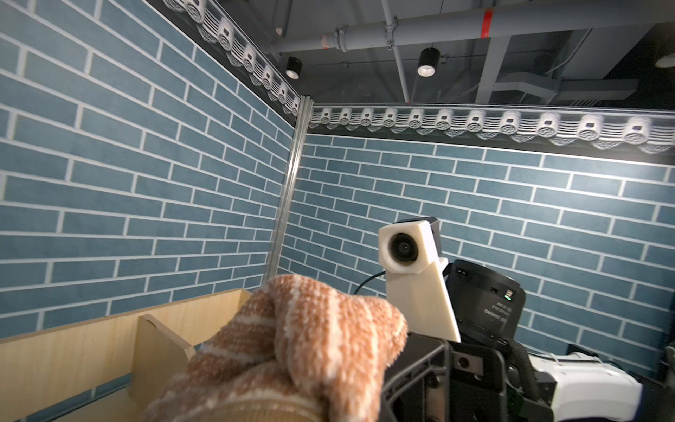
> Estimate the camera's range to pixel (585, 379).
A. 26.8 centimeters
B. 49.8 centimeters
A
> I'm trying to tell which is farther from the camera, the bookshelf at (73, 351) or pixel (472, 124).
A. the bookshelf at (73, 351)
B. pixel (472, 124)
B
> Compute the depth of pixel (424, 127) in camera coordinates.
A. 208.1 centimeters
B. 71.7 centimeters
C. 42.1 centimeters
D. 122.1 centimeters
B
